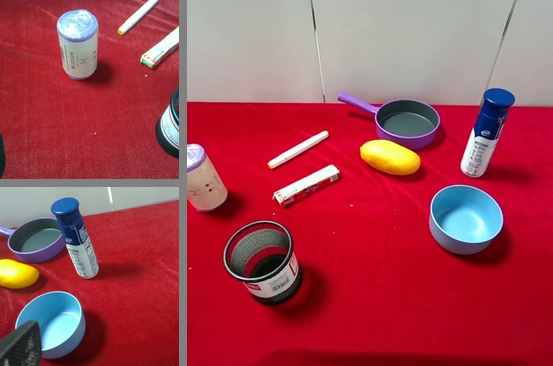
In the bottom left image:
What is the longest dimension of the bottle located at <76, 239>, in meters? A rough figure will do.
0.18
What does the bottle located at <76, 239> measure across, in meters? A rough figure will do.
0.05
